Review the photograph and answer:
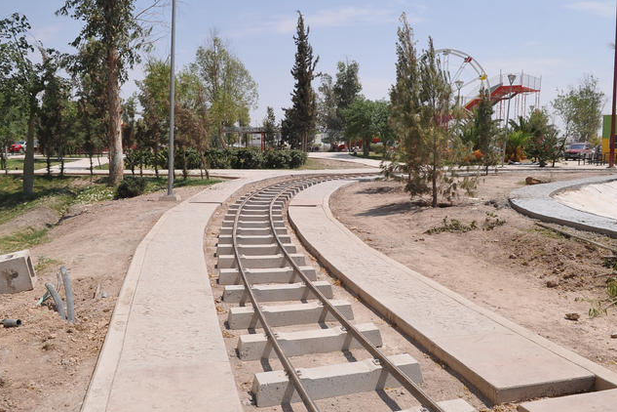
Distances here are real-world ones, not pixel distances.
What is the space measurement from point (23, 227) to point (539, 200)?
60.3 feet

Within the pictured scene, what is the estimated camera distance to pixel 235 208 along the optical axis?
1802 centimetres

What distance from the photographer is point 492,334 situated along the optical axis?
681 cm

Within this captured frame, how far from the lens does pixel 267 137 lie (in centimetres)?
6802

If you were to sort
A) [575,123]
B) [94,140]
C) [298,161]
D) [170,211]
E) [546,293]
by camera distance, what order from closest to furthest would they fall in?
1. [546,293]
2. [170,211]
3. [94,140]
4. [298,161]
5. [575,123]

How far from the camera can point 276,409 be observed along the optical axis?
523 cm

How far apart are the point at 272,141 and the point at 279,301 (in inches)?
2184

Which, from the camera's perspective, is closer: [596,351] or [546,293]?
[596,351]

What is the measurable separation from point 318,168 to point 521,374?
1554 inches

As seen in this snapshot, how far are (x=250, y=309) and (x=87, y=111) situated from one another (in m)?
30.0

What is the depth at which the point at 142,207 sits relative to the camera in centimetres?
1924

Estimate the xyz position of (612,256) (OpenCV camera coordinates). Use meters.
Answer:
(5.58, 0.92, 9.74)

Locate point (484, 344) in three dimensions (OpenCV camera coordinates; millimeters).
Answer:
(2146, 1677, 6484)

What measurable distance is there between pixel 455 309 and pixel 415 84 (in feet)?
37.5

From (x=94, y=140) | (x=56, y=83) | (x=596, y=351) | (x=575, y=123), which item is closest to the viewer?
(x=596, y=351)

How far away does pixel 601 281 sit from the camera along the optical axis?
9.29 m

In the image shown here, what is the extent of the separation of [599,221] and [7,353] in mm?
11800

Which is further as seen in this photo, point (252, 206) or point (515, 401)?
point (252, 206)

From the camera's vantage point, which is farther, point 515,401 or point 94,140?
point 94,140

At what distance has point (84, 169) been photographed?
42.4 meters

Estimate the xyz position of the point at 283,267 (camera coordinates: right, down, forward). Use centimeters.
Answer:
(-49, 120, 1038)

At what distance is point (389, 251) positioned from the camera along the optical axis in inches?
494

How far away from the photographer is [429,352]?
21.7 feet
